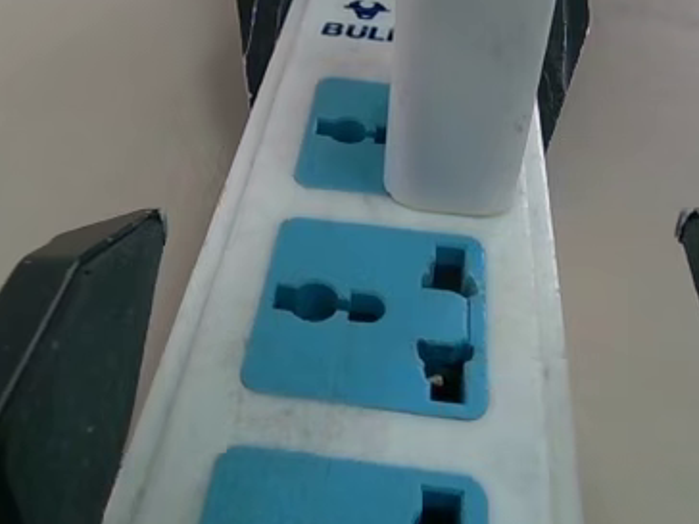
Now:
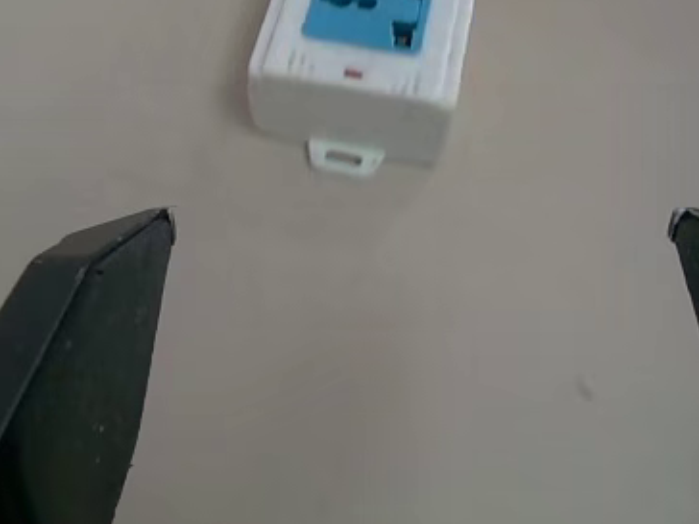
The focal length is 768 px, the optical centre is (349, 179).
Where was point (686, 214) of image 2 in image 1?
on the gripper
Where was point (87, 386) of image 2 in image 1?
on the gripper
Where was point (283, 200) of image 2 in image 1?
out of view
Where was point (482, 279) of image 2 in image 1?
out of view
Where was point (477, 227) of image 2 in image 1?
out of view
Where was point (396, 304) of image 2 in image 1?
out of view
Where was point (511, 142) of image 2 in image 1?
out of view
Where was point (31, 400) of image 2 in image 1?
on the gripper
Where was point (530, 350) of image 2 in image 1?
out of view
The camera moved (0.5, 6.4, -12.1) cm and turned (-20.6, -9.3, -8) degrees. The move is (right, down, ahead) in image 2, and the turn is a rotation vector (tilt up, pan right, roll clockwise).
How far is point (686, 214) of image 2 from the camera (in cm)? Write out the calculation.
Match in image 1: it moves with the camera, so can't triangulate
Estimated depth ≈ 9.9 cm
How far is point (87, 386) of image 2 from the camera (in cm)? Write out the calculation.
Match in image 1: it moves with the camera, so can't triangulate
Estimated depth ≈ 7.2 cm
